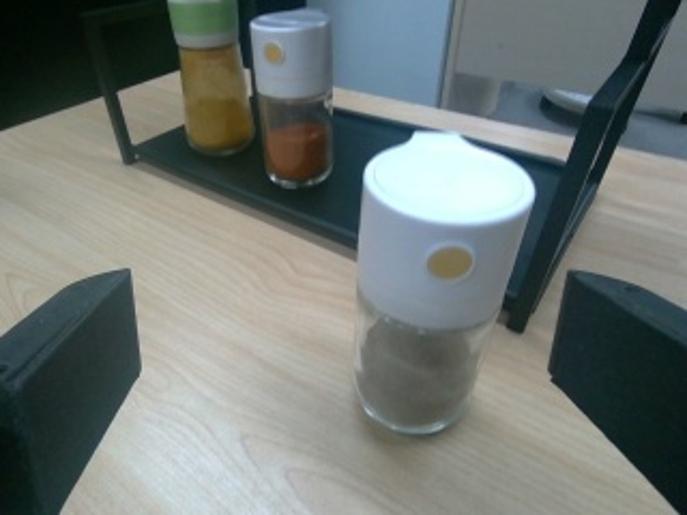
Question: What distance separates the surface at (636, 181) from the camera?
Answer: 18.2 in

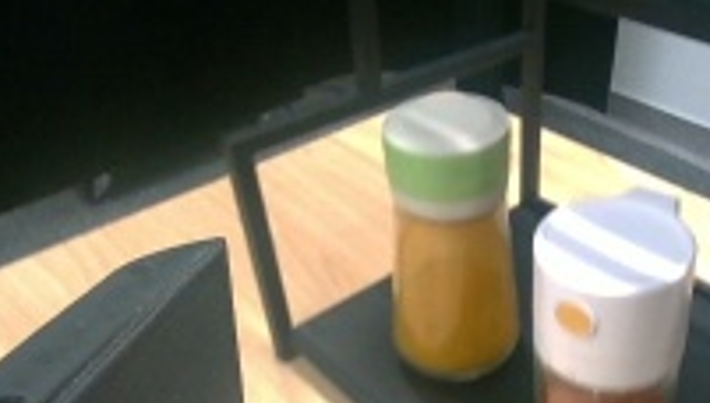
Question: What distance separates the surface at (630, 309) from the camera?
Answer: 10.3 in

